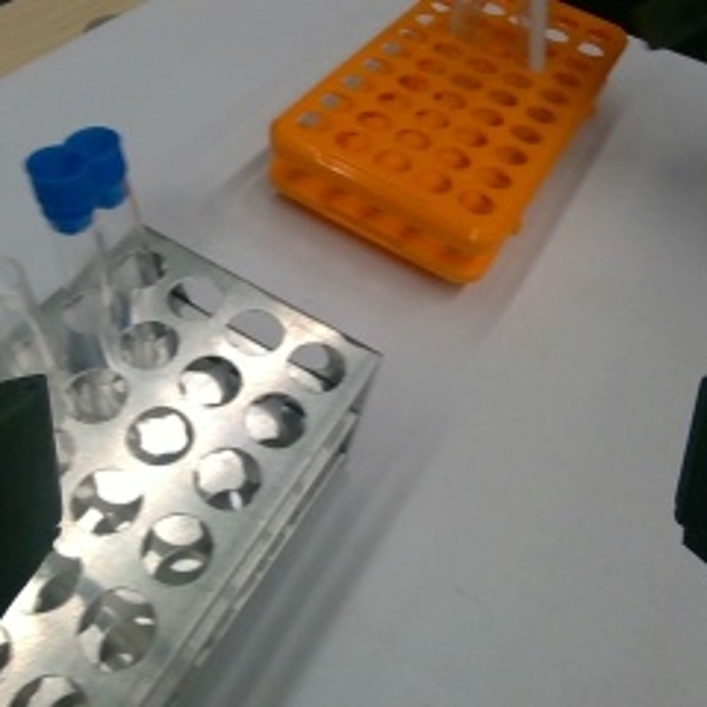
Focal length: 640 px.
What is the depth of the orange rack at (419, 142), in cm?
35.3
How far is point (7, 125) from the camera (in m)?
0.362
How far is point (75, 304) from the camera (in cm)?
20.5
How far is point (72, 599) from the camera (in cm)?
15.5
